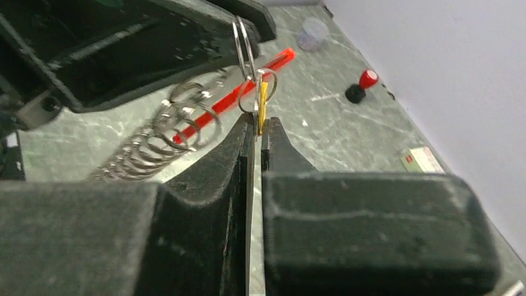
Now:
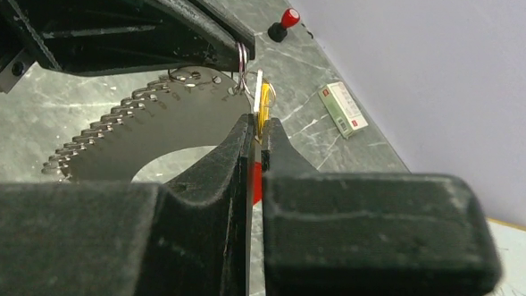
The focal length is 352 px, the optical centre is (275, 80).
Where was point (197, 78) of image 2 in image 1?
moved
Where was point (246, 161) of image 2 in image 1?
on the gripper
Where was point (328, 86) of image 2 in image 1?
[411, 151]
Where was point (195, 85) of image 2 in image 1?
hidden
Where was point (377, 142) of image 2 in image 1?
hidden
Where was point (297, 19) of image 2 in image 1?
[376, 79]
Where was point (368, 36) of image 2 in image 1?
[456, 97]
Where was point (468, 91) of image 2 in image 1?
out of view
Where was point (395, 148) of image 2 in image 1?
[498, 227]
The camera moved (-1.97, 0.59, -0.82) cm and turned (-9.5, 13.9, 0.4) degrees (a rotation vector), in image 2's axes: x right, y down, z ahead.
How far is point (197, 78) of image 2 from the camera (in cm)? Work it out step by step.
Same point in image 1: it moved, so can't triangulate
Depth by eye: about 15.7 cm
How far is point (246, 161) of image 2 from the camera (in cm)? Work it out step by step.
Same point in image 1: it moves with the camera, so can't triangulate
Depth by eye: about 9.4 cm
